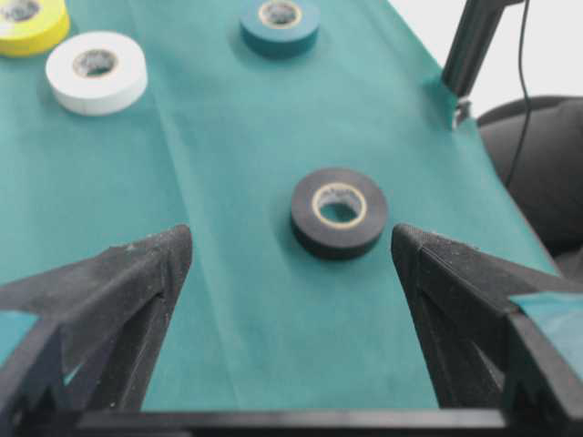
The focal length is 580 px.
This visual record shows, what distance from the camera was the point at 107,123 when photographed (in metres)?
0.453

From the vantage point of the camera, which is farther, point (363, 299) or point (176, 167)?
point (176, 167)

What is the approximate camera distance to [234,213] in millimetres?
411

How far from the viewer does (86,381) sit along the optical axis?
0.128m

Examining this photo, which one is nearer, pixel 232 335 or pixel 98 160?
pixel 232 335

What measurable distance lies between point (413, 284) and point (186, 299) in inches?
9.72

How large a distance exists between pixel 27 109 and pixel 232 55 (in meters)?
0.174

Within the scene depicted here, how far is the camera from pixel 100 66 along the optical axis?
0.483 m

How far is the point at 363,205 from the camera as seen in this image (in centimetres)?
39.8

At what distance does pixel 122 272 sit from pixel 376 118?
377 mm

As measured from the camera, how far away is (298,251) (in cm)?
39.6

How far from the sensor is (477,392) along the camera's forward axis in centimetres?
12.3

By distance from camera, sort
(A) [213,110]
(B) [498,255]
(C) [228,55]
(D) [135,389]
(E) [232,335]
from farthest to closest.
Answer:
(C) [228,55] > (A) [213,110] > (B) [498,255] > (E) [232,335] > (D) [135,389]

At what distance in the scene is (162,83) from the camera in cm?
48.2

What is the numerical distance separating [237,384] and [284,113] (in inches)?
8.83

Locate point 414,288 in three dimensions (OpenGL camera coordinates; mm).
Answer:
(33, -18, -145)

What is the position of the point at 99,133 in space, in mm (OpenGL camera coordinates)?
(-141, 63, -447)

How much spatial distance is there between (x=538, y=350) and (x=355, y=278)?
0.984 ft

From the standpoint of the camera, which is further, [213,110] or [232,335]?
[213,110]

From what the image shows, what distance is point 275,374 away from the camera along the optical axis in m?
0.346

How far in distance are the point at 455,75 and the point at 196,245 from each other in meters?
0.234

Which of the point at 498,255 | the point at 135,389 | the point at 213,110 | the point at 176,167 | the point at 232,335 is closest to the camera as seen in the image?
the point at 135,389

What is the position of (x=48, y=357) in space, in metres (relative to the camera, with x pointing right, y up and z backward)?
(-0.037, -0.023, -0.091)
